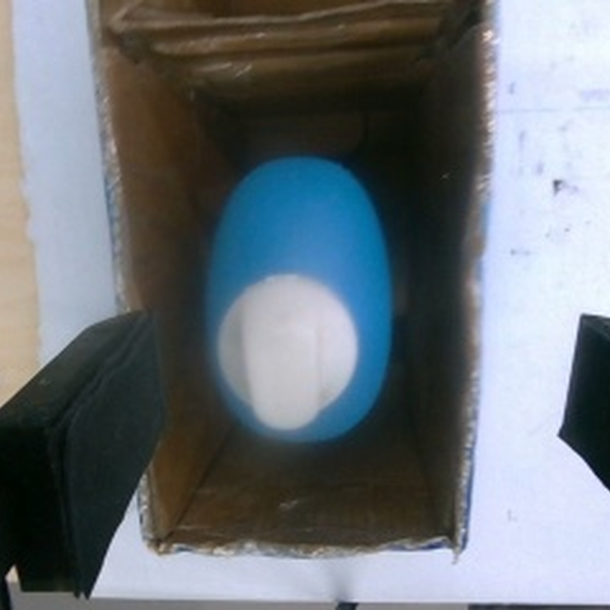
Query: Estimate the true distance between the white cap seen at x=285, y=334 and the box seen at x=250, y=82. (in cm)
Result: 13.2 cm
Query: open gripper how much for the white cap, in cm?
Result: 3.1 cm
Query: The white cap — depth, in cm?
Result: 12.1 cm
